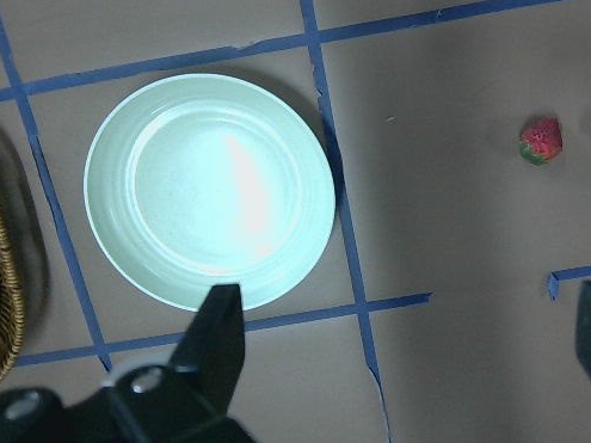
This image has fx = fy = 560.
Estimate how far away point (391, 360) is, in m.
0.51
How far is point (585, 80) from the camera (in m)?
0.45
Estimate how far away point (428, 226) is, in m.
0.48
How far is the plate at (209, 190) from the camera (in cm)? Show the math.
Real size ≈ 19.5 cm
Opposite edges: (85, 194), (333, 189)
Size in the image = sqrt((333 - 85)^2 + (194 - 189)^2) = 248 px
Distance = focal length * real size / size in the image = 560 * 19.5 / 248 = 44.0 cm
